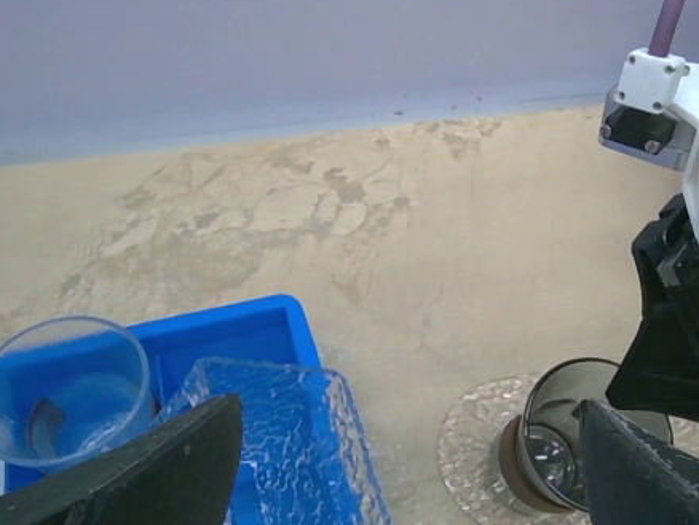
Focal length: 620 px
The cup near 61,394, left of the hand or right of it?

Left.

